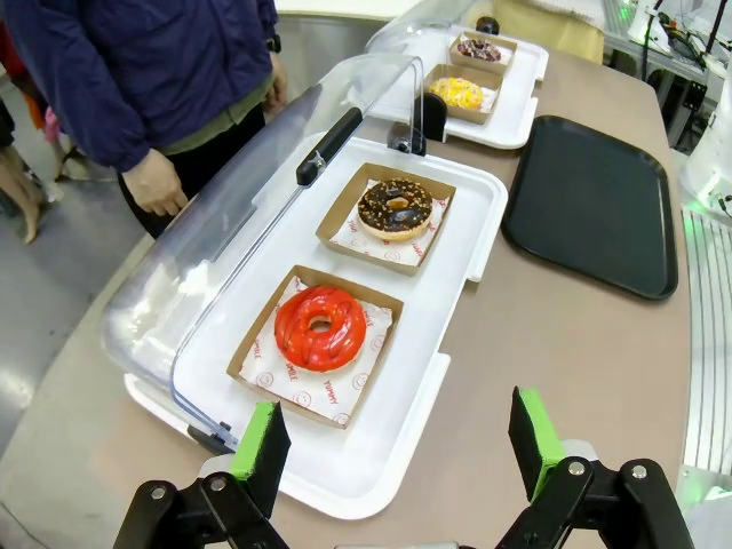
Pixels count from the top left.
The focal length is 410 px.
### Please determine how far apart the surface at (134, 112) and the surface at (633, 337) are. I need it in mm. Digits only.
698

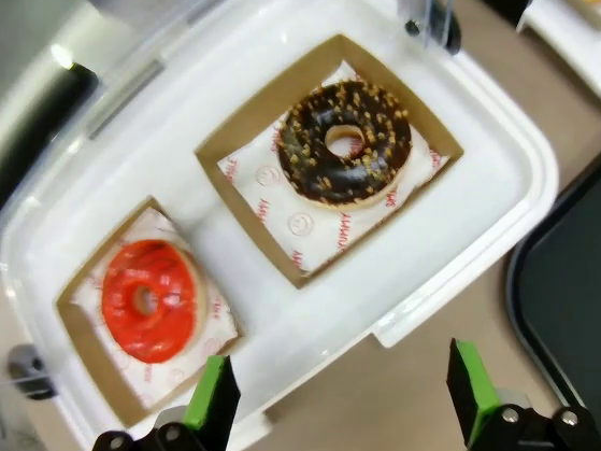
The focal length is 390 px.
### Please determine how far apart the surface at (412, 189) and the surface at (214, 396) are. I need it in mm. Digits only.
201

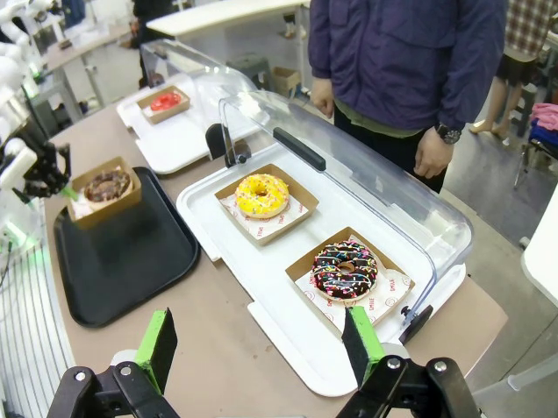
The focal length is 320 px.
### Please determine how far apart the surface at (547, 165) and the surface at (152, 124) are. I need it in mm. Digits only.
2206

